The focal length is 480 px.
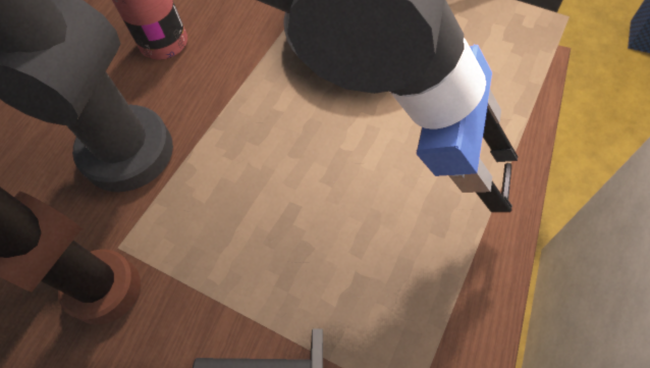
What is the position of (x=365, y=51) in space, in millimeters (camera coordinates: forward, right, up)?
(299, 25, 83)

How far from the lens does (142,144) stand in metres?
0.630

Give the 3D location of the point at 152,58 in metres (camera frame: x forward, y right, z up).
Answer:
(0.743, -0.262, 0.191)

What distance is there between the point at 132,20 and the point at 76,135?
20.0 centimetres

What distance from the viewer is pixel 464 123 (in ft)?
1.238

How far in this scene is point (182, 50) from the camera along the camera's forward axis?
29.79 inches

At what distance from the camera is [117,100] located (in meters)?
0.567

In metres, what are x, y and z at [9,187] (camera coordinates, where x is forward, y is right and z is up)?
(0.656, -0.419, -0.004)

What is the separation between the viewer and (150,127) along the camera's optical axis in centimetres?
64.5

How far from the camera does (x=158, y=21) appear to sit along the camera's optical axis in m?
0.686

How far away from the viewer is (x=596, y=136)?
58.39 inches

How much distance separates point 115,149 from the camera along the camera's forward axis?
599 millimetres

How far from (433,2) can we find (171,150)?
0.474 metres

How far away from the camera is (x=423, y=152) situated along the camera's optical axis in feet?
1.270
